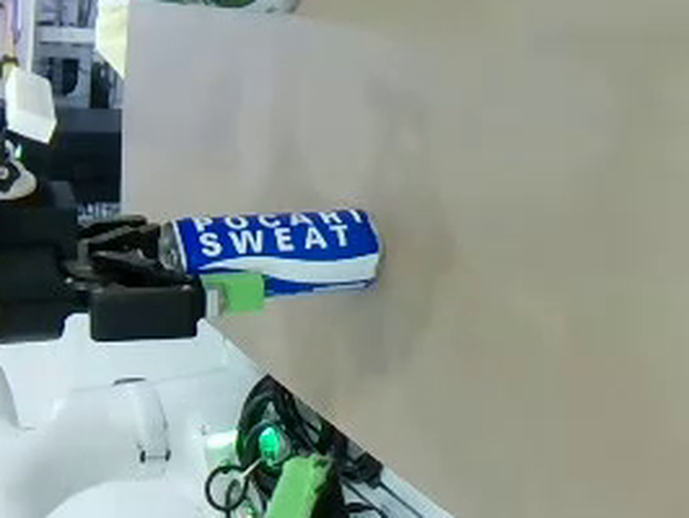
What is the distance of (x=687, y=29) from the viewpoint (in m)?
0.340

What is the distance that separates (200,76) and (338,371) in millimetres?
376

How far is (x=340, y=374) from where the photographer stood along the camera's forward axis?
0.625 m

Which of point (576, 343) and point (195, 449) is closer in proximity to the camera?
point (576, 343)

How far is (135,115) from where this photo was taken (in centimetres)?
114.8

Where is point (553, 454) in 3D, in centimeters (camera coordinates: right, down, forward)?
(9.5, 9.3, 43.0)

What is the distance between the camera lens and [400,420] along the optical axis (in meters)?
0.558

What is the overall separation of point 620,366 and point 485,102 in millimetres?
155

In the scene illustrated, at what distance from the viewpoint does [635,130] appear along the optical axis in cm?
37.1

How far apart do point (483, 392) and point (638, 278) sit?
0.431ft

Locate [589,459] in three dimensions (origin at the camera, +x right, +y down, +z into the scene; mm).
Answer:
(107, 92, 408)

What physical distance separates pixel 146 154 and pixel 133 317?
2.126 feet

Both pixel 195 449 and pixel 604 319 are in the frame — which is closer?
pixel 604 319

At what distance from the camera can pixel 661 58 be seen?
35.4 cm

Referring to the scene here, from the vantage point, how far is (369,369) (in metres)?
0.588

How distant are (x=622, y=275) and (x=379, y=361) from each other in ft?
0.727

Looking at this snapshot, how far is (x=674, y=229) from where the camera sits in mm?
355

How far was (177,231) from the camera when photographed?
0.512 m

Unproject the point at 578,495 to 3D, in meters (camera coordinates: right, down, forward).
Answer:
(0.104, 0.110, 0.414)

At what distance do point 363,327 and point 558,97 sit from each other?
0.228 metres
